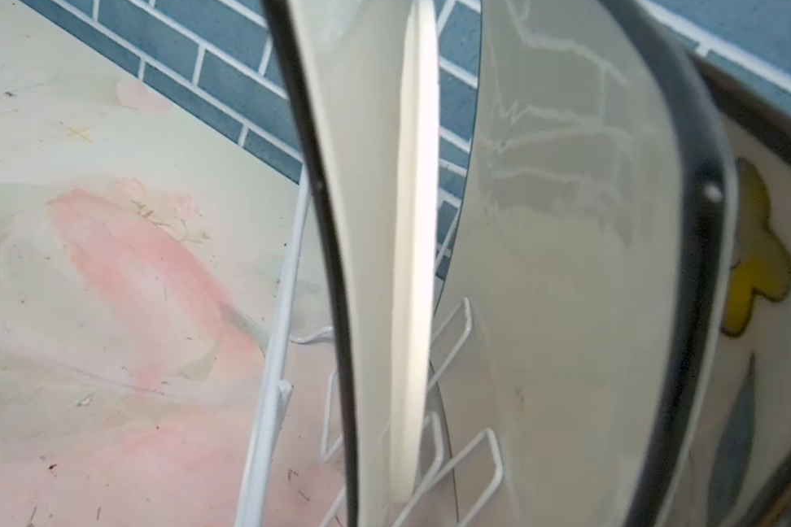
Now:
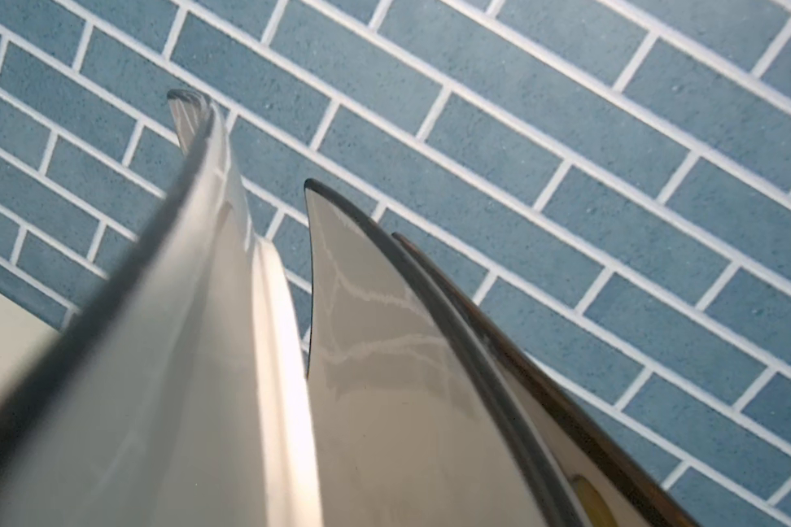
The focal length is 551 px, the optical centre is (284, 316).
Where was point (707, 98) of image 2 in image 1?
out of view
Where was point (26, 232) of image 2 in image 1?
[204, 51]
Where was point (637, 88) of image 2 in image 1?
out of view
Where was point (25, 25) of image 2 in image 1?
out of view
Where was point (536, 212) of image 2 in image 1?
out of view
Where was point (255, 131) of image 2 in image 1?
out of view
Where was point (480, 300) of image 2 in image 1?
hidden
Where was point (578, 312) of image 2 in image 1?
out of view
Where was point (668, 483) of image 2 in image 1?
out of view
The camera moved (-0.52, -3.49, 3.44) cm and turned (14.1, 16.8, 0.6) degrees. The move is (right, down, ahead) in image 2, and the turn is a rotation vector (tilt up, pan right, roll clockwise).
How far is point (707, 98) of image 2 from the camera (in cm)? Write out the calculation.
Same point in image 1: out of view, so can't triangulate
Estimated depth ≈ 34.4 cm
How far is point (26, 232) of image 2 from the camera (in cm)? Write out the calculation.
Same point in image 1: (204, 51)
Lens distortion: small, but non-square pixels can throw off triangulation
Estimated depth ≈ 47.2 cm
